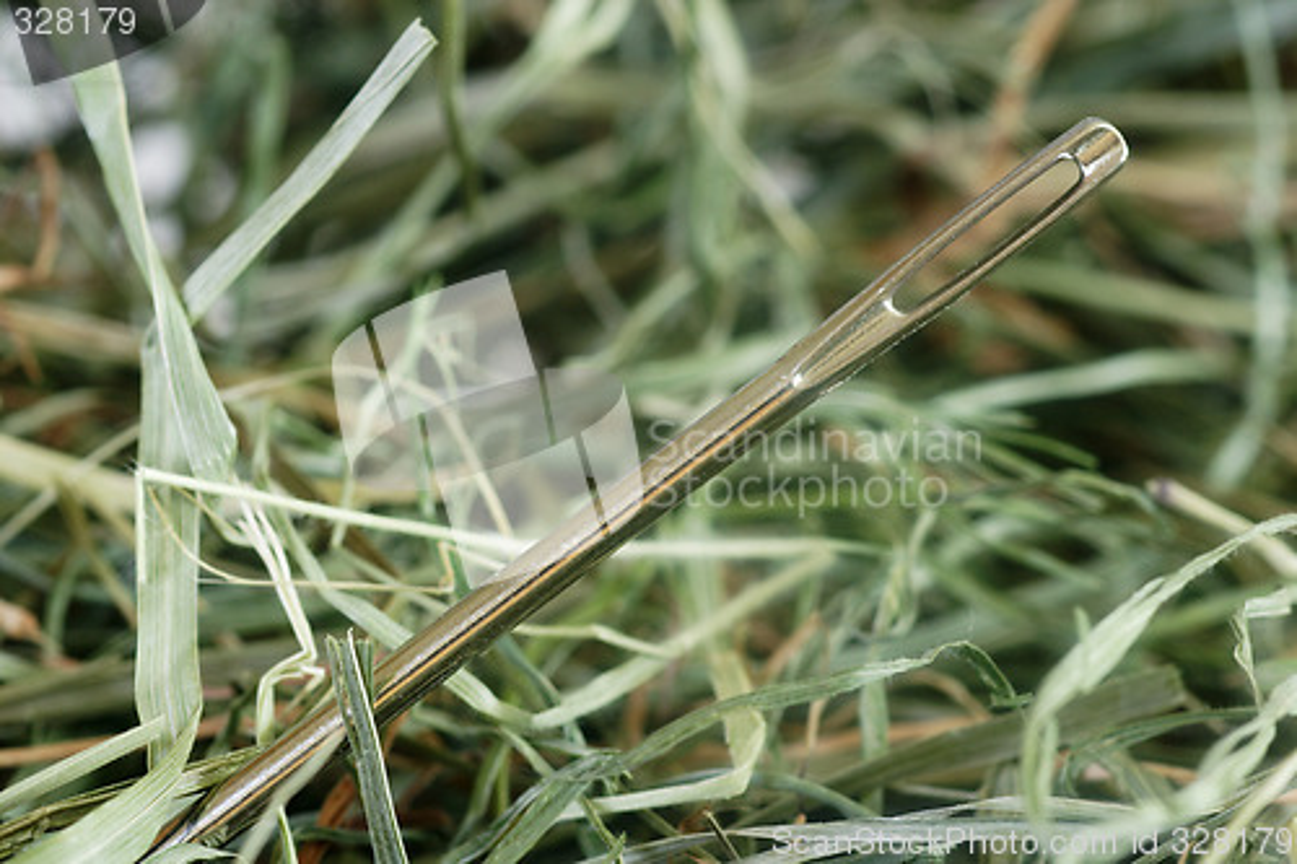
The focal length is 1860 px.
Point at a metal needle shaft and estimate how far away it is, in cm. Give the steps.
Pixel: (675, 470)
Edge pixels: (162, 844), (1119, 136)
Apparent size = sqrt((1119 - 162)^2 + (844 - 136)^2) = 1190 px
Actual size: about 4.5 cm
Distance from the camera = focal length * actual size / apparent size = 1860 * 4.5 / 1190 = 7.0 cm
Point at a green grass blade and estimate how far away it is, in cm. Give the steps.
Pixel: (309, 172)
Edge pixels: (190, 315), (429, 35)
Apparent size = sqrt((429 - 190)^2 + (315 - 35)^2) = 368 px
Actual size: about 1.5 cm
Distance from the camera = focal length * actual size / apparent size = 1860 * 1.5 / 368 = 7.6 cm
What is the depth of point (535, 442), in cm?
9.0
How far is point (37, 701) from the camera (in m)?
0.08
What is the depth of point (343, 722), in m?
0.07
